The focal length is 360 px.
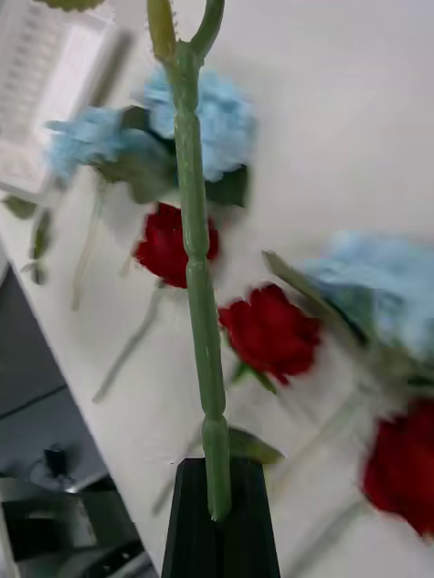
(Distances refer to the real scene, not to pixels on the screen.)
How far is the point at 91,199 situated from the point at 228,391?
1.355 feet

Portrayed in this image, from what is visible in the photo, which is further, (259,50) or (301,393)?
(259,50)

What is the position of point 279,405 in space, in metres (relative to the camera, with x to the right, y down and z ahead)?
(0.058, 0.110, 0.338)

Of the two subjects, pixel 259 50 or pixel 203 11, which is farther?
pixel 203 11

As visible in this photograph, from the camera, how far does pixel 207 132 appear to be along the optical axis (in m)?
0.36

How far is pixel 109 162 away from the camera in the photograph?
48.5 cm

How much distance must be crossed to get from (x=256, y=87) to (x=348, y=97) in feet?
0.39

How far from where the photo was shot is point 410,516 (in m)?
0.20

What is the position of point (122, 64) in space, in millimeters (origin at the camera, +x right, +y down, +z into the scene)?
(-158, -378, 596)

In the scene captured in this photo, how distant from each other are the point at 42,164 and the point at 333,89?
0.62 meters

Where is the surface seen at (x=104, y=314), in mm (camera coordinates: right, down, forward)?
(-170, 39, 540)

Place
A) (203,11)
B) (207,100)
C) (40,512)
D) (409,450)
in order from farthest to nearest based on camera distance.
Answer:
1. (40,512)
2. (203,11)
3. (207,100)
4. (409,450)

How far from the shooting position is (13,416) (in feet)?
8.11

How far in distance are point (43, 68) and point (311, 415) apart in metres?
0.85

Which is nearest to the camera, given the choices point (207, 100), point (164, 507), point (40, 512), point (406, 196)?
point (406, 196)

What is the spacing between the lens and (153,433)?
44.1cm

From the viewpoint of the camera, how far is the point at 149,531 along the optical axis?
0.42 m

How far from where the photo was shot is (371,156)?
0.31 metres

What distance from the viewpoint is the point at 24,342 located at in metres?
2.49

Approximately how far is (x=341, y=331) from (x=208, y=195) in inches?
7.52

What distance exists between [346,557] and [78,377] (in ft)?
1.43

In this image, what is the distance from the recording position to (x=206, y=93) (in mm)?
370

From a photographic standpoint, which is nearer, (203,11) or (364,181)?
(364,181)
